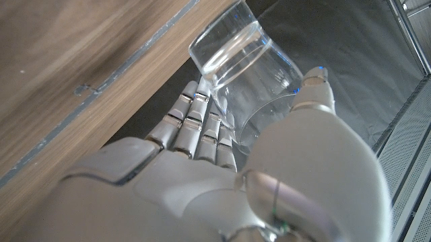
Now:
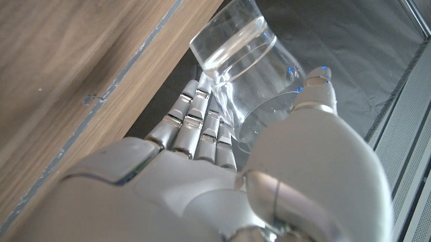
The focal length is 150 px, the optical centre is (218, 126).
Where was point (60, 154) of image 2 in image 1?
[40, 145]
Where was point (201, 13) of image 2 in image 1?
[212, 18]
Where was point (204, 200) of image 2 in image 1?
moved
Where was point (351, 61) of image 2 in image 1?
[354, 87]
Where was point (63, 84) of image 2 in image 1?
[52, 69]
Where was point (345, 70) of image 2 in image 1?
[347, 95]
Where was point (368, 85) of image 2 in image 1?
[367, 113]
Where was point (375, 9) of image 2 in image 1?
[380, 41]
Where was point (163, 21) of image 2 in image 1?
[175, 19]
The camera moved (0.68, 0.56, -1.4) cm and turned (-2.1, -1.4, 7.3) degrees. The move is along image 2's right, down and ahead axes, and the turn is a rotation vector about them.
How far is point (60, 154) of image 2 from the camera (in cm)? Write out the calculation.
In image 1: (40, 145)
Lens distortion: small
Without the rotation = (40, 145) rotated by (2.1, 1.4, -7.3) degrees = (53, 160)
Parallax in x = 53 - 60 = -7 px, too small to triangulate
Depth ≈ 18.9 cm
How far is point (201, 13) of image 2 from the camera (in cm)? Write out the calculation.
In image 1: (212, 18)
Lens distortion: small, but non-square pixels can throw off triangulation
Depth ≈ 36.8 cm
